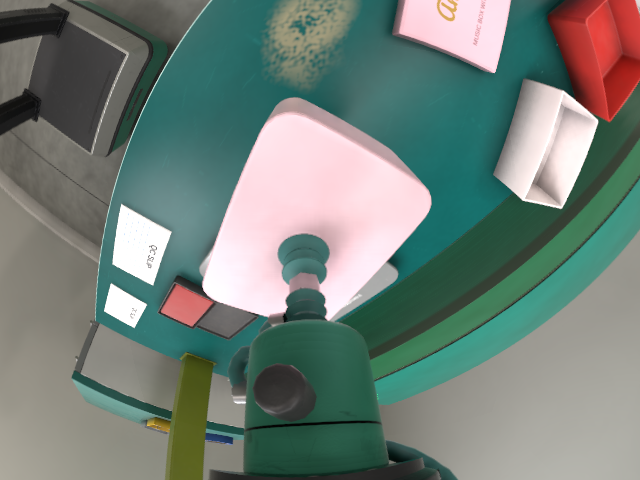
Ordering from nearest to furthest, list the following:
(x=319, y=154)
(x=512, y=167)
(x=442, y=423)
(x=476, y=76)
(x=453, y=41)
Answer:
1. (x=319, y=154)
2. (x=453, y=41)
3. (x=476, y=76)
4. (x=512, y=167)
5. (x=442, y=423)

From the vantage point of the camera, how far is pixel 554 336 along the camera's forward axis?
1.214 m

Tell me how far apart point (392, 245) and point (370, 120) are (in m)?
0.147

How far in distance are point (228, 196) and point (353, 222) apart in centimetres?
18.5

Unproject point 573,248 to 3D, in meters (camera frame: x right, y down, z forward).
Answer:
(0.579, 0.019, 0.375)

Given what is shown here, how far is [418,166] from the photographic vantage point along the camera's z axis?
9.74 inches

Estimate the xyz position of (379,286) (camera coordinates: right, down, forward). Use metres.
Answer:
(0.082, 0.064, 0.340)

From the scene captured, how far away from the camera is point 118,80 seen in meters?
0.495

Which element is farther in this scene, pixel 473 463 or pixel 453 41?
pixel 473 463

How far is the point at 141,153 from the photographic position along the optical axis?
209 millimetres

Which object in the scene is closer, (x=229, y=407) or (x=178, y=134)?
(x=178, y=134)

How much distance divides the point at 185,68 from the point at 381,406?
8.814 feet

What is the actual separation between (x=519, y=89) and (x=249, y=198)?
30.3cm

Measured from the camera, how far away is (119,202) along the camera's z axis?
240 mm

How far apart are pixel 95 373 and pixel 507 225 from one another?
914mm

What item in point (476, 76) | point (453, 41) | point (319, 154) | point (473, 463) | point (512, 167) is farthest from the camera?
point (473, 463)

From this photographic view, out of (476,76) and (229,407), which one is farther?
(229,407)

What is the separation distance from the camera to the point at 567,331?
3.744 feet

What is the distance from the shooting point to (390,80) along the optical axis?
0.190m

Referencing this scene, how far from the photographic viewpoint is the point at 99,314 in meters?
0.390

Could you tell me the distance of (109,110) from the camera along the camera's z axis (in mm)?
554

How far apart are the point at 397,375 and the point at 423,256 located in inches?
19.66

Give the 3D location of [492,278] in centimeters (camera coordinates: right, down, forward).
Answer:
(31.9, 7.1, 39.2)
